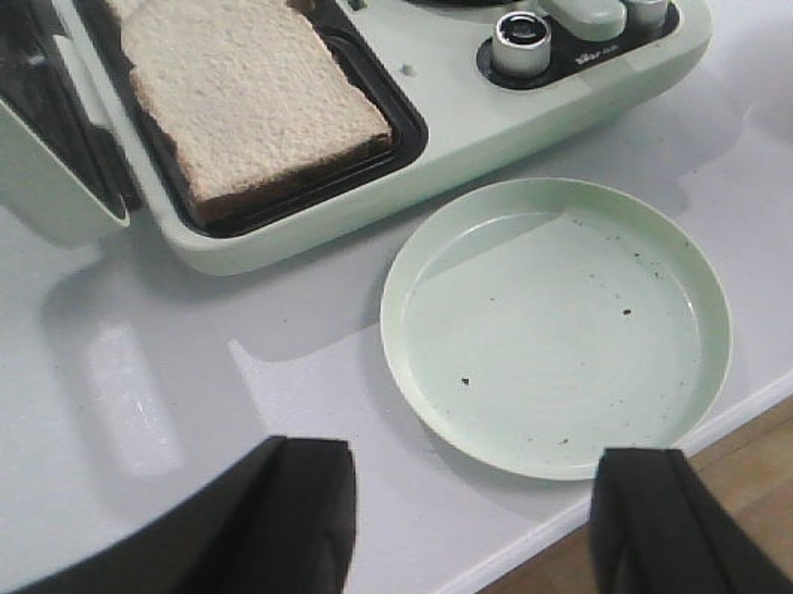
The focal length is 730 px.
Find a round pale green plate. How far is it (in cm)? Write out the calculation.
Position in the image: (556, 320)
Edges: (398, 385), (708, 267)
Size in pixels = sqrt((708 - 398)^2 + (385 - 267)^2) = 332 px
True size ≈ 18.2 cm
Distance = focal length * true size / size in pixels = 730 * 18.2 / 332 = 40.0 cm
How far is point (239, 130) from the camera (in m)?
0.37
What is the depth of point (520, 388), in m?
0.38
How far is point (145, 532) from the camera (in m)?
0.08
